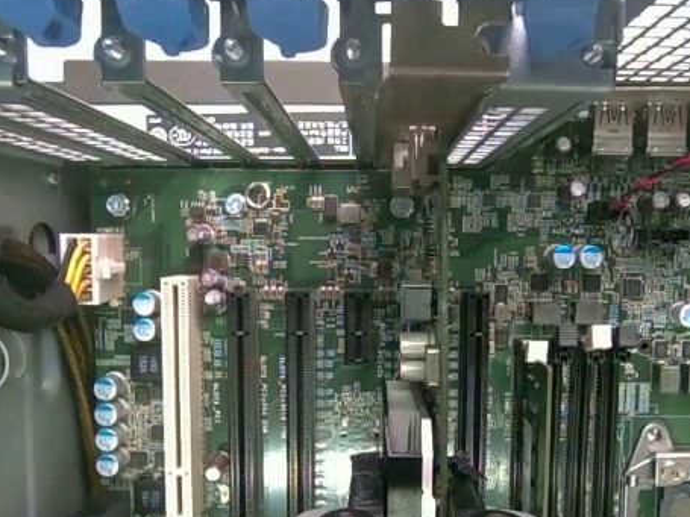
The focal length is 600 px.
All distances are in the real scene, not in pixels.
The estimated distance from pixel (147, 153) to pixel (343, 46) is 10 centimeters.
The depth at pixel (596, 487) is 21 centimeters.
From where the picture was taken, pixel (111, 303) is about 22 centimeters away.
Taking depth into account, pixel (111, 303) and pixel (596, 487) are 19 centimeters apart.
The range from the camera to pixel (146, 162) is 21 centimeters.
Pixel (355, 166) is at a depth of 21 centimeters.
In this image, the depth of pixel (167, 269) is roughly 22 centimeters.
